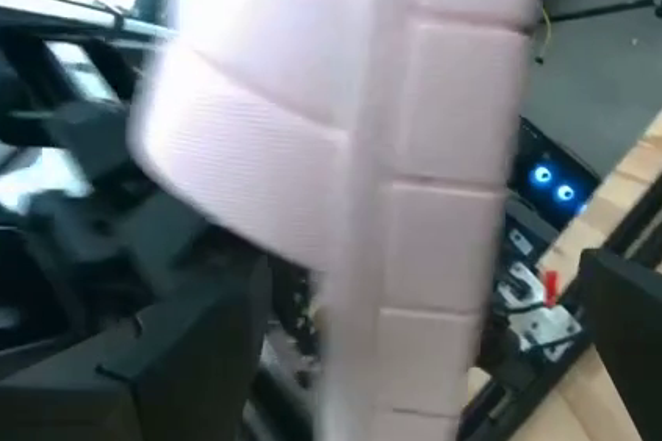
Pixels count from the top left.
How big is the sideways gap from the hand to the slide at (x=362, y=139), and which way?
left 1.5 centimetres
